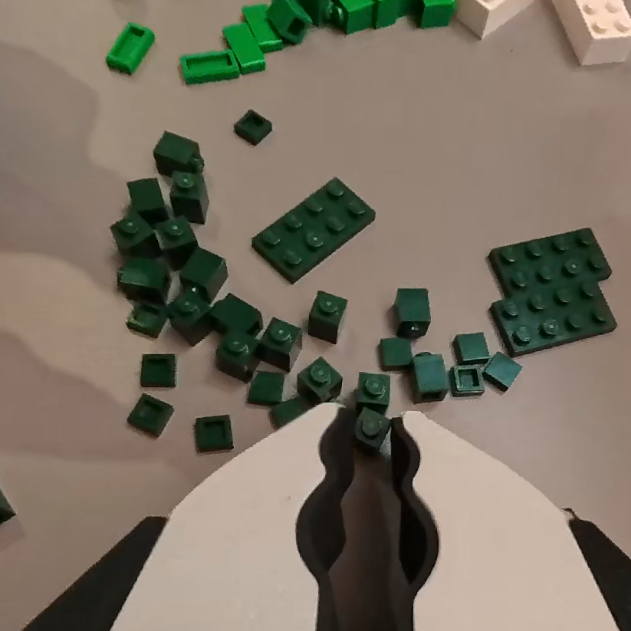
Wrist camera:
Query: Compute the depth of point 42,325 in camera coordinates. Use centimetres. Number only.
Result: 16.4
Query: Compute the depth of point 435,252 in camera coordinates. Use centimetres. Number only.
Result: 18.1
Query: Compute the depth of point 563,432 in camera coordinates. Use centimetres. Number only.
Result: 15.3
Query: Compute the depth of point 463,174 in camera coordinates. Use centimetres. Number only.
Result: 19.5
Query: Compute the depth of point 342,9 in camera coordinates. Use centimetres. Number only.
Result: 21.6
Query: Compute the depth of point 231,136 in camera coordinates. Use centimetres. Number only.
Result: 19.8
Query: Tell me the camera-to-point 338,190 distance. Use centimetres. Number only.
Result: 18.3
